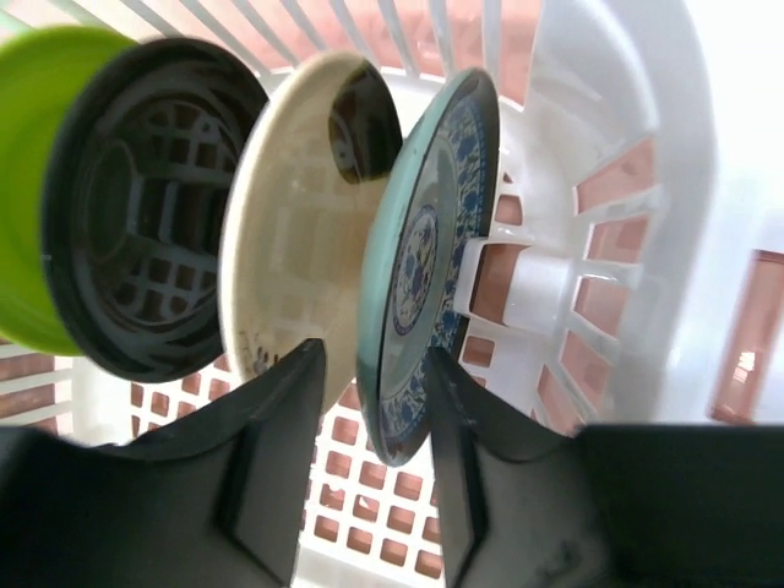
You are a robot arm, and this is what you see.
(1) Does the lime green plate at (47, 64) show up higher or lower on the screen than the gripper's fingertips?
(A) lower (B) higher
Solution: B
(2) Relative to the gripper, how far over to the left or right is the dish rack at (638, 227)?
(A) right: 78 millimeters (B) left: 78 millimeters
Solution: A
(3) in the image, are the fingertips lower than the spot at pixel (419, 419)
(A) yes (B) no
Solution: B
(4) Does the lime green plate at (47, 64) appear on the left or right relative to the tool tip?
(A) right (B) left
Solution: B
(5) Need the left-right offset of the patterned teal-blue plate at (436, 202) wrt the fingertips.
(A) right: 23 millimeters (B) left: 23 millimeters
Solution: A
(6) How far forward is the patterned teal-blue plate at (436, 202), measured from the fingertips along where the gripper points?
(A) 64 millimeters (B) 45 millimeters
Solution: A
